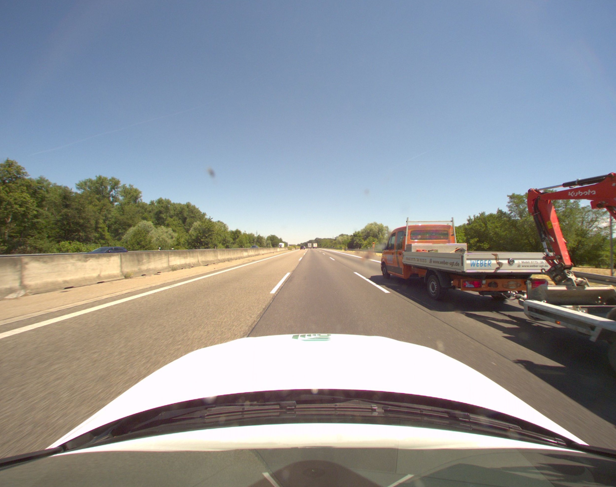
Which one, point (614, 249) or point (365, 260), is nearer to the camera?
point (614, 249)

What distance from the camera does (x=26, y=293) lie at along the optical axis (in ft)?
23.6

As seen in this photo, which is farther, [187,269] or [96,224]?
[96,224]

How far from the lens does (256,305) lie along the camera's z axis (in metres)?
6.15

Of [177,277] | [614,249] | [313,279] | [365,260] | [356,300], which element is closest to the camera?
[614,249]

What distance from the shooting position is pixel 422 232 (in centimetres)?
769

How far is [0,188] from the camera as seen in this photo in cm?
4529

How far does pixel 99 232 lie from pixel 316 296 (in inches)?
3804

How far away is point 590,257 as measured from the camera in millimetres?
4205

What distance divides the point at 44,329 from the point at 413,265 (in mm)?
9135

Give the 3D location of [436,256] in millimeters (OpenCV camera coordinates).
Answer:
(3476, 335, 6438)

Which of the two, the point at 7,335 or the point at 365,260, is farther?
the point at 365,260

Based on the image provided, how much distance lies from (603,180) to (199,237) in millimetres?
69988

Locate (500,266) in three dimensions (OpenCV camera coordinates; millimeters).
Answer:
(3420, 399, 4237)

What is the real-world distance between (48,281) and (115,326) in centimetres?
583

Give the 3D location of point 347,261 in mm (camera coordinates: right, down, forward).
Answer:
(3579, 1609, 21497)

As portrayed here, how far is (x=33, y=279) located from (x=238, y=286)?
615 cm

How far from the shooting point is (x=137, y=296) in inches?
287

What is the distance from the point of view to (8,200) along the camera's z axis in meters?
45.5

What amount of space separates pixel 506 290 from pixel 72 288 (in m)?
12.5

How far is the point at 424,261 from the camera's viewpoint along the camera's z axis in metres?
7.16

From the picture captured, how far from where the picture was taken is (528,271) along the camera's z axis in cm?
415

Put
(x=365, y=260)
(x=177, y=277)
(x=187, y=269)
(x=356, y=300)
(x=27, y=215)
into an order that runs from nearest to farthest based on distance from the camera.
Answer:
1. (x=356, y=300)
2. (x=177, y=277)
3. (x=187, y=269)
4. (x=365, y=260)
5. (x=27, y=215)
